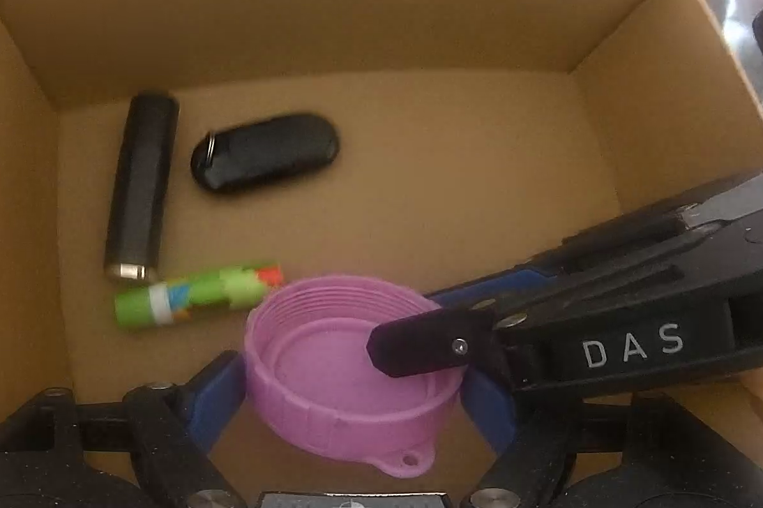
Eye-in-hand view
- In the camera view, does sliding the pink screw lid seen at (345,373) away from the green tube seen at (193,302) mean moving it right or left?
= right
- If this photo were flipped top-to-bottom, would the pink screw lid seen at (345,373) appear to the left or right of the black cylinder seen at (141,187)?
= right
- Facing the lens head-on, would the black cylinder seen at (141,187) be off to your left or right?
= right
